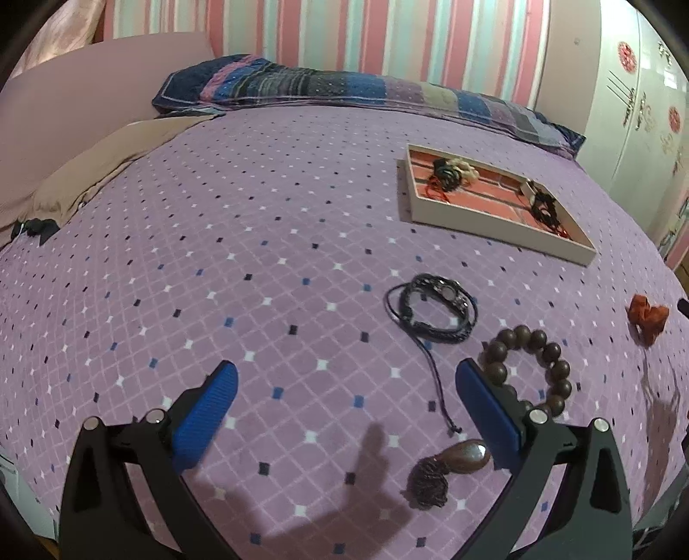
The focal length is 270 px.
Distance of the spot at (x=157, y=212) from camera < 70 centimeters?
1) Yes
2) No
1) Yes
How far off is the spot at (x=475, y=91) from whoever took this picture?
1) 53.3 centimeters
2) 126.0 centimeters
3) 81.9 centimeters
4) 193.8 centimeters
2) 126.0 centimeters
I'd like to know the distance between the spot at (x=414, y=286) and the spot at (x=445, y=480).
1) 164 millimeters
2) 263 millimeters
1) 164 millimeters
